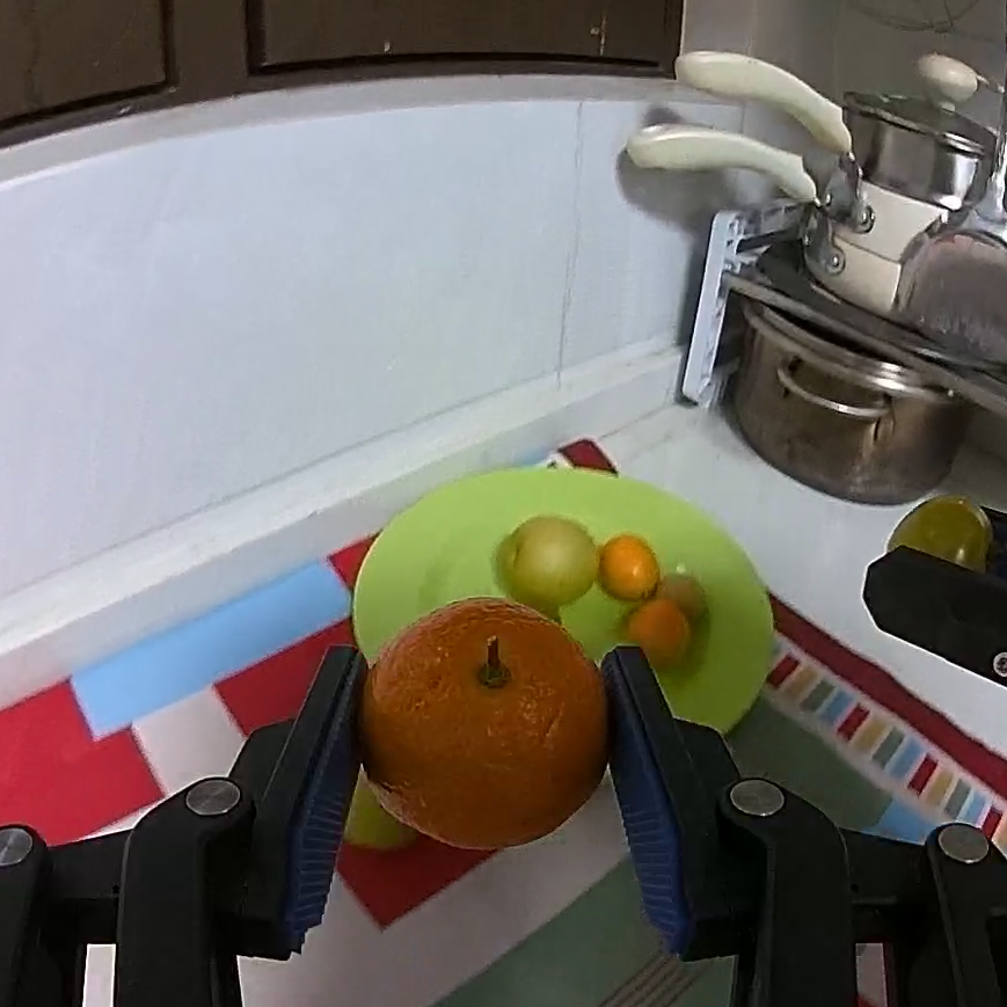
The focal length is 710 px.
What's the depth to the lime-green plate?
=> 0.398 m.
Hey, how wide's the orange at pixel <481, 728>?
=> 0.037 m.
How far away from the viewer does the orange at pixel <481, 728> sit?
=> 0.095 m.
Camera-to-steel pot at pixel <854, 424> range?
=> 0.433 m.
